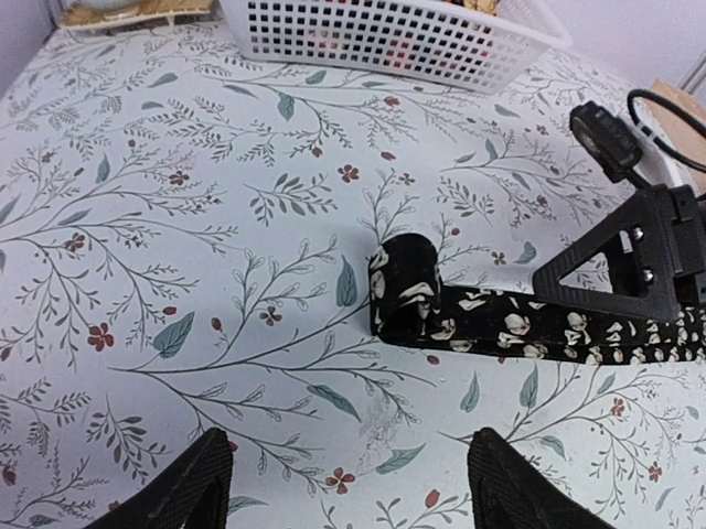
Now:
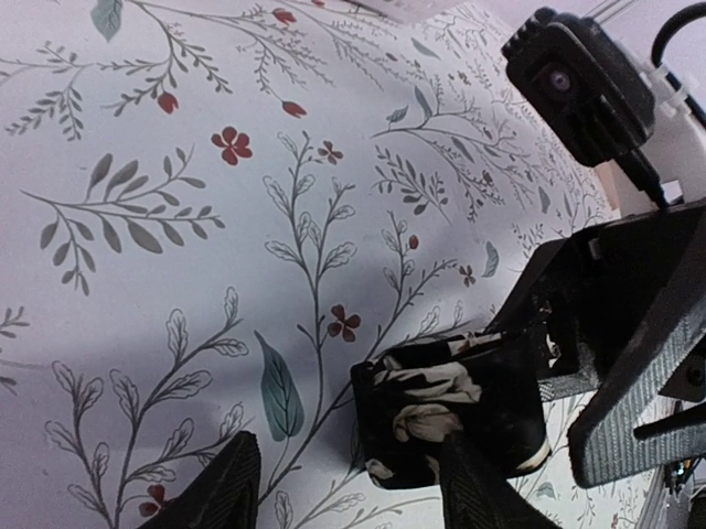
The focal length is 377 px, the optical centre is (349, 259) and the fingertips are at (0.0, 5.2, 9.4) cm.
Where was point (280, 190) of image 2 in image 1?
[371, 195]
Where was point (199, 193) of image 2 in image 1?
[327, 193]
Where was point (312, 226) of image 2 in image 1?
[386, 214]
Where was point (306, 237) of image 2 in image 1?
[381, 218]
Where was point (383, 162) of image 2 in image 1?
[444, 186]
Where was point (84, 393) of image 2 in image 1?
[254, 262]
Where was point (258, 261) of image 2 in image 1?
[351, 226]
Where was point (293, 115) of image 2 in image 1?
[387, 159]
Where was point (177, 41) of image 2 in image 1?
[324, 121]
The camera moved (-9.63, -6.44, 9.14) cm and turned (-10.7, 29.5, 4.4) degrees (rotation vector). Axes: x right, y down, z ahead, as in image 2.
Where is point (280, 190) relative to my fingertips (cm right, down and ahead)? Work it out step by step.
In image 1: (371, 195)
Lens distortion: small
Without the rotation = (371, 195) rotated by (10.7, -29.5, -4.4) degrees = (149, 112)
Parallax in x = 149 − 280 = -131 px
Pixels from centre = 149 − 349 = -200 px
Depth = (focal length × move right − pixels from centre × move ahead) ÷ parallax = (377 × (-9.63) − (-200) × 9.14) ÷ (-131) = (-3630.51 − (-1828)) ÷ (-131) = -1802.51 ÷ (-131) = 13.8 cm
Right of the camera = (x − centre x) × depth ÷ focal length = (280 − 349) × 13.8 ÷ 377 = -2.5 cm
Down from the camera = (y − centre y) × depth ÷ focal length = (190 − 259) × 13.8 ÷ 377 = -2.5 cm
Offset = (right, down, depth) − fingertips = (-2.5, -2.5, 13.8) − (0.0, 5.2, 9.4) = (-2.5, -7.7, 4.4) cm
Would the fingertips close on that exact spot? no
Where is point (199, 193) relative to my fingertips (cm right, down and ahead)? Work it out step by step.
In image 1: (327, 193)
Lens distortion: too large to triangulate
Depth by eye ≈ 12.0 cm
Right of the camera ≈ -5.1 cm
Down from the camera ≈ -2.2 cm
Offset = (right, down, depth) − fingertips = (-5.1, -2.2, 12.0) − (0.0, 5.2, 9.4) = (-5.1, -7.4, 2.6) cm
Would the fingertips close on that exact spot? no
